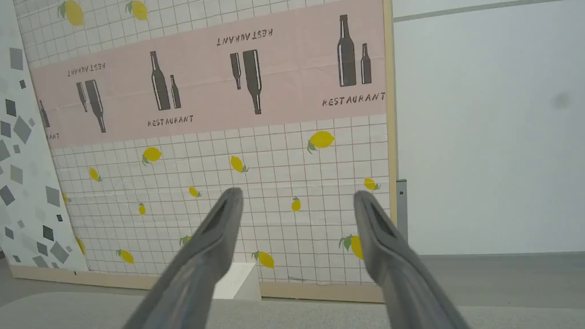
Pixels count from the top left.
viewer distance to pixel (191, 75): 34.8 inches
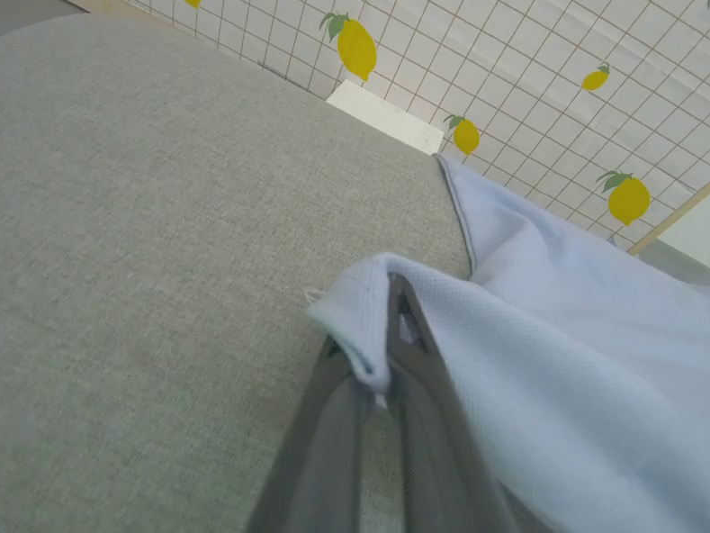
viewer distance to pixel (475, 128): 32.2 inches
